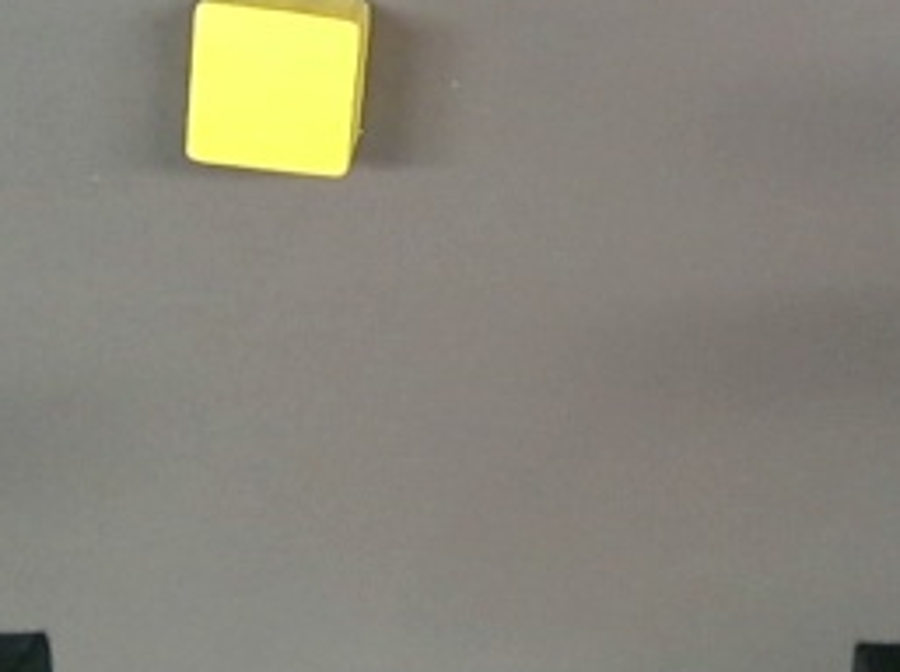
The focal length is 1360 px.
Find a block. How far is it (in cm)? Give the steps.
Location: (278, 82)
Endpoints: (185, 71), (367, 88)
Size in pixels = √((367 − 185)² + (88 − 71)²) = 183 px
True size ≈ 5.4 cm
Depth = focal length × true size / size in pixels = 1360 × 5.4 / 183 = 40.1 cm
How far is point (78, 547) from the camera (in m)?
0.49
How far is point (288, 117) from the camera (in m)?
0.41
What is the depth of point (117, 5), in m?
0.45
